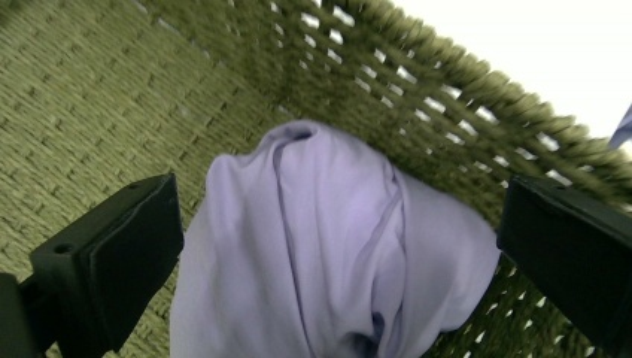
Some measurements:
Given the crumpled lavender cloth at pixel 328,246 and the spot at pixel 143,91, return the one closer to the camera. The crumpled lavender cloth at pixel 328,246 is the nearer one.
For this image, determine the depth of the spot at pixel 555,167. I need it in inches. I'd say 3.5 inches.
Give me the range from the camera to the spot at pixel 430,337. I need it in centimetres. The spot at pixel 430,337 sits about 11.3 centimetres away.
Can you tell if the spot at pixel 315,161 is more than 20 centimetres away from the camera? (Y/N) N
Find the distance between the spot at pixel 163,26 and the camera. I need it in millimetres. Approximately 209 millimetres.
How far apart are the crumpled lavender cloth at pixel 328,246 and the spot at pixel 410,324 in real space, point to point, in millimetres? They're about 39 millimetres apart.
